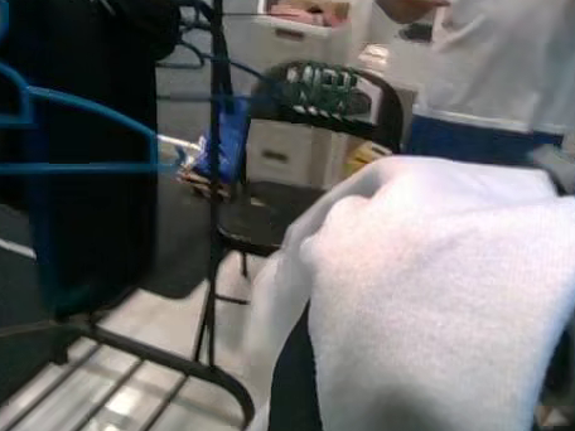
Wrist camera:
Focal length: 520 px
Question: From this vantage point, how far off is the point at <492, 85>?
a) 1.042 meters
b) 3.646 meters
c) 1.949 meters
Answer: a

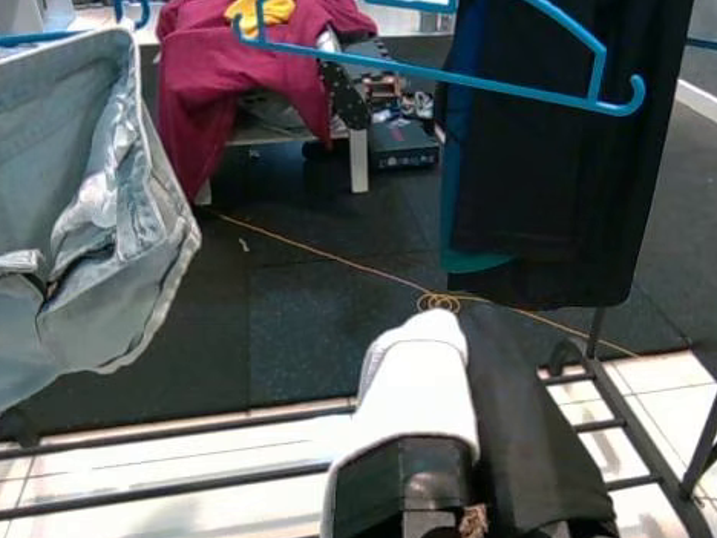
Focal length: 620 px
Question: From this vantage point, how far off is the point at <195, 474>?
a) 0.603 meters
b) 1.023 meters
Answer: b

